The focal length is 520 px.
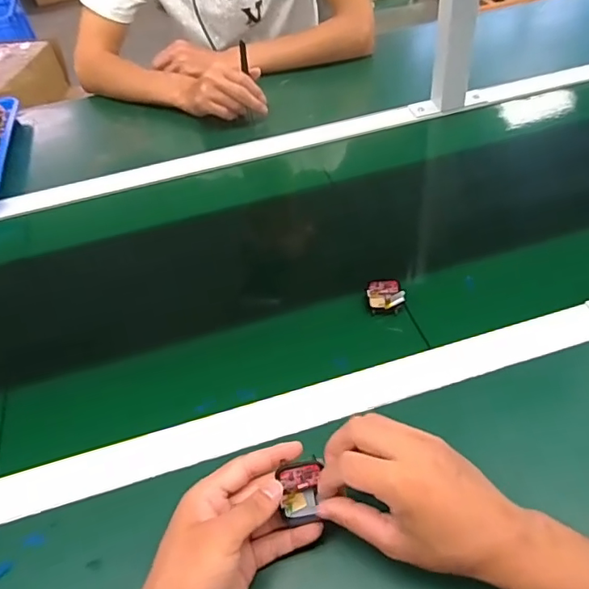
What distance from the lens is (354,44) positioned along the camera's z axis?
35.95 inches

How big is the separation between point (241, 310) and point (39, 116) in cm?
63.0

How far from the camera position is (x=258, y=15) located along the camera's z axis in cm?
92.2

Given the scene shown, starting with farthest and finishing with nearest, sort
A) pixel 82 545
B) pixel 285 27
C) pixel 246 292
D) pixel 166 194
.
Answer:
1. pixel 246 292
2. pixel 166 194
3. pixel 285 27
4. pixel 82 545

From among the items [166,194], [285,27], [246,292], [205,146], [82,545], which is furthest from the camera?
[246,292]

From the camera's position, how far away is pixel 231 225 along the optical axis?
1254 mm

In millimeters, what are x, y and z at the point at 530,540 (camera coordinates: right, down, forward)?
(144, 150, 312)

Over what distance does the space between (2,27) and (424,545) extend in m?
2.665

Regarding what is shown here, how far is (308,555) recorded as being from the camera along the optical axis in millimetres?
381

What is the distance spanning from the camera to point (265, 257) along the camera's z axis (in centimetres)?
129.8

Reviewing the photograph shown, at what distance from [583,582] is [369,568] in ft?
0.463

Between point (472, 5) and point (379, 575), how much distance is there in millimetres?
668

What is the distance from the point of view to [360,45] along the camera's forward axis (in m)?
0.916

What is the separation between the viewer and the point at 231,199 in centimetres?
118.7

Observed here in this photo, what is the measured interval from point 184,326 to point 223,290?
144 mm

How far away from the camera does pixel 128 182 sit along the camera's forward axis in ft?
2.611

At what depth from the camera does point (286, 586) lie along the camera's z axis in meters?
0.372

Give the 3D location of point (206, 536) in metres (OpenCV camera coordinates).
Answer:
(-0.055, 0.153, 0.331)

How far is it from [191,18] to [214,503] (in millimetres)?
856

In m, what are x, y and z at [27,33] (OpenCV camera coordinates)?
(-1.205, -1.178, 2.376)

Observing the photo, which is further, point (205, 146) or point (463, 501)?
point (205, 146)

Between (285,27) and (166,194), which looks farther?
(166,194)

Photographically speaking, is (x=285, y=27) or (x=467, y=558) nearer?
(x=467, y=558)
